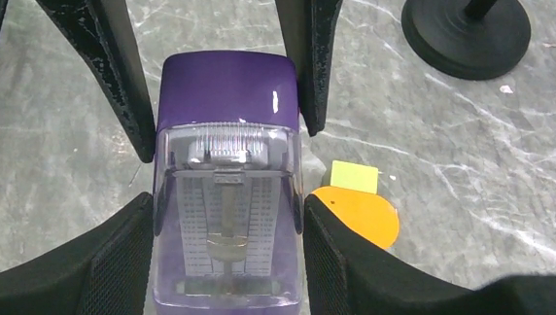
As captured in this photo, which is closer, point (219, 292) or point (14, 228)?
point (219, 292)

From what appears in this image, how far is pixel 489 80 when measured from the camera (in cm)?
37.2

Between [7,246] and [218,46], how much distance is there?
22.2 cm

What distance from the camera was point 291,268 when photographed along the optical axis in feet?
0.505

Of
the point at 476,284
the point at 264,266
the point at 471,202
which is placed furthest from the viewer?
the point at 471,202

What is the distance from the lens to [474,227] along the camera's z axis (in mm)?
319

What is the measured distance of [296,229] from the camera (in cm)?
14.1

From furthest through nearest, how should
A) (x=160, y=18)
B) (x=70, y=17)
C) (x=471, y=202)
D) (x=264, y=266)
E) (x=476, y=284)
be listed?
(x=160, y=18)
(x=471, y=202)
(x=476, y=284)
(x=264, y=266)
(x=70, y=17)

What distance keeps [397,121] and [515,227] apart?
115 mm

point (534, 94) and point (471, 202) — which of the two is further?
point (534, 94)

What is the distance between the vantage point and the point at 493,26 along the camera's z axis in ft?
1.221

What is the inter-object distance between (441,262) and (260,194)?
0.227 metres

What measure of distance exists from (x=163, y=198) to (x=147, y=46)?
0.865 feet

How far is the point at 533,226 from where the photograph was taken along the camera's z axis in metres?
0.324

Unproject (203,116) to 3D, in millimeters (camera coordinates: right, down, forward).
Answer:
(-20, -11, 112)

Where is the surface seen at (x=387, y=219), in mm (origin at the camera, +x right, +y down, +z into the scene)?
(70, 40, 281)

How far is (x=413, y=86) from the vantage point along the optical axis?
14.24 inches

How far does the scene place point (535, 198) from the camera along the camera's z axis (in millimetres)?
333

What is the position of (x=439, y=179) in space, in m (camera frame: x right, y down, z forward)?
(0.122, 0.017, 0.331)

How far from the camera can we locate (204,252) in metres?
0.142

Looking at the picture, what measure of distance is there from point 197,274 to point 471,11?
0.334m

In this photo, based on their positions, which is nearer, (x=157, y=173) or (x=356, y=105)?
(x=157, y=173)

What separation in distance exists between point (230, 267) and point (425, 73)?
284 mm
